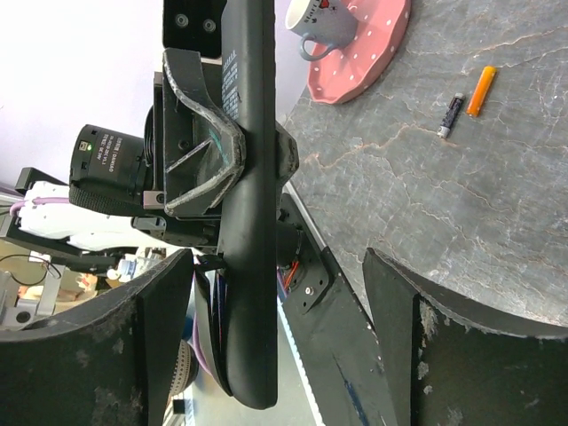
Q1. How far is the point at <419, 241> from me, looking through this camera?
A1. 328 millimetres.

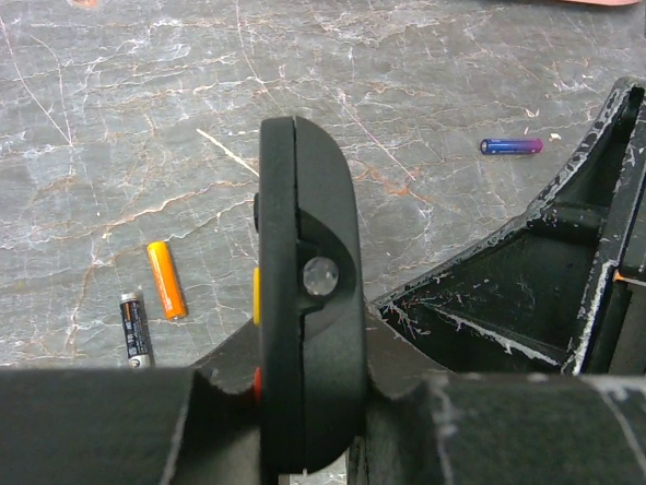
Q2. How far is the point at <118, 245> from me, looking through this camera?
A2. 238 millimetres.

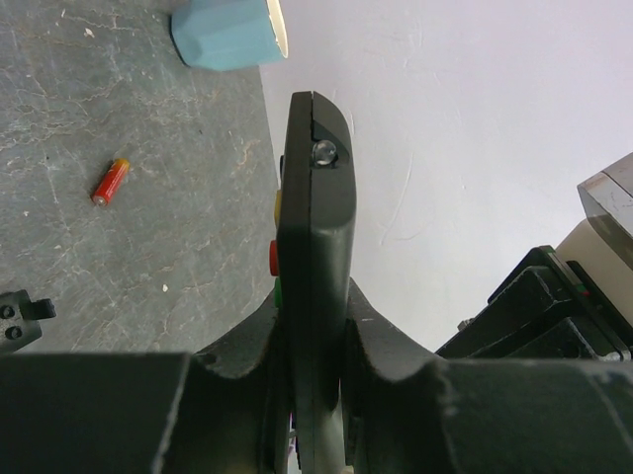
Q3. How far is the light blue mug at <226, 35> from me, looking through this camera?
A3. 394 millimetres.

